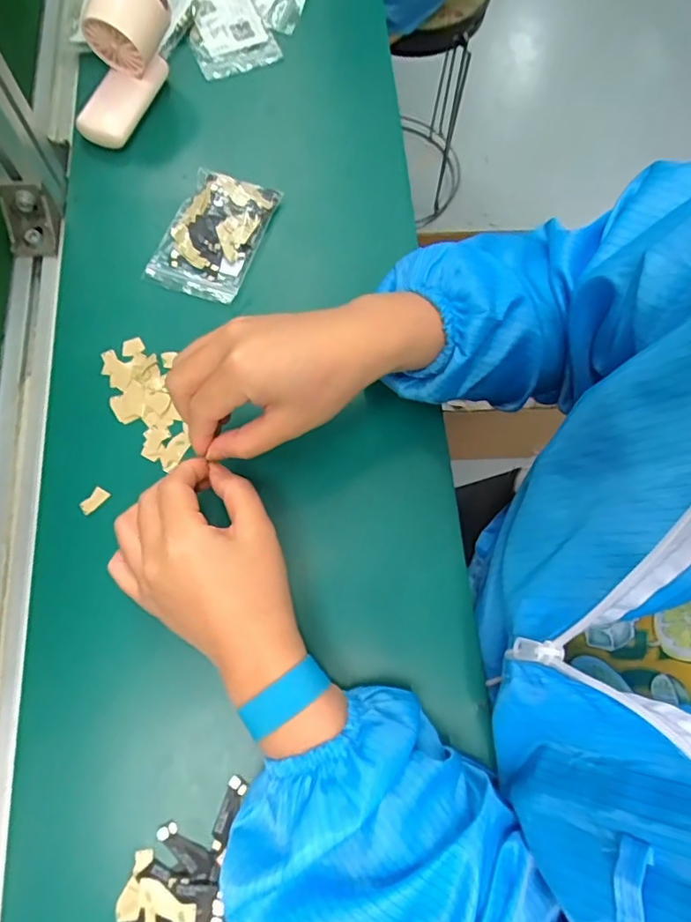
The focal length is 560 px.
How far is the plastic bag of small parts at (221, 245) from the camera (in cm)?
46.2
